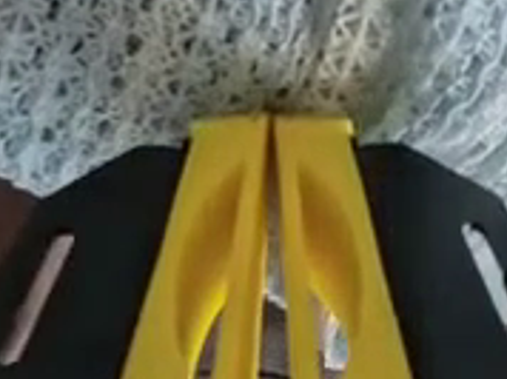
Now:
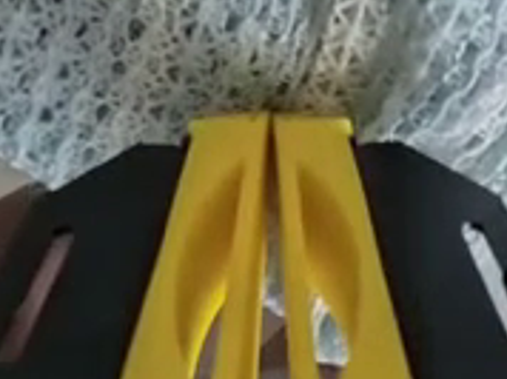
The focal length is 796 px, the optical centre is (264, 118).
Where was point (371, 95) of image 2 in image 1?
[374, 102]
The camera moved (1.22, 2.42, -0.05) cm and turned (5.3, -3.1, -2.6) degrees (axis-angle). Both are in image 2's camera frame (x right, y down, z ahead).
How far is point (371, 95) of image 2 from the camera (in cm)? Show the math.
In image 1: (374, 102)
Lens distortion: small
With the camera's turn undone = (374, 102) rotated by (-5.3, 3.1, 2.6) degrees = (418, 182)
Shift in y = 182 - 95 = 87 px
Pixels from centre = 182 - 118 = 64 px
Depth = (focal length × move down - pixels from centre × move ahead) / shift = (796 × 2.42 - 64 × (-0.05)) / 87 = (1926.32 - (-3.2)) / 87 = 1929.52 / 87 = 22.2 cm
